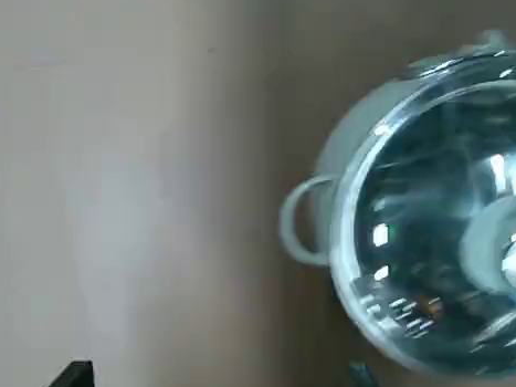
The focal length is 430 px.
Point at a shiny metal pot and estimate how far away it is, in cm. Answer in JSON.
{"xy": [450, 190], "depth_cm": 34.7}
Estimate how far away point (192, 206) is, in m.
0.448
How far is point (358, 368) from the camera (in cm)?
13.0
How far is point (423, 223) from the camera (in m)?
0.348
